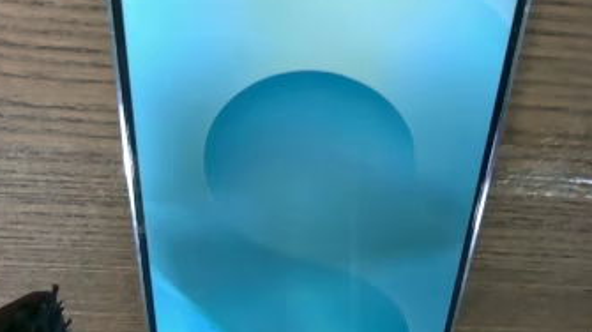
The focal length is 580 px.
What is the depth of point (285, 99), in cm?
10.5
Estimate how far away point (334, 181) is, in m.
0.113
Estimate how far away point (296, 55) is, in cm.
10.1
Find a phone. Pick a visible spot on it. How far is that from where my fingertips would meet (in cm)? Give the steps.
Where the fingertips would meet: at (338, 328), depth ≈ 9.5 cm
Phone: at (317, 32), depth ≈ 9.9 cm
Forward = object depth − fingertip depth = 9.9 − 9.5 = 0.4 cm
Right of the fingertips ≈ -0.4 cm
Down from the fingertips ≈ -5.0 cm
Straight-line distance = √(forward² + right² + down²) = √(0.4² + (-0.4)² + (-5.0)²) = 5.0 cm
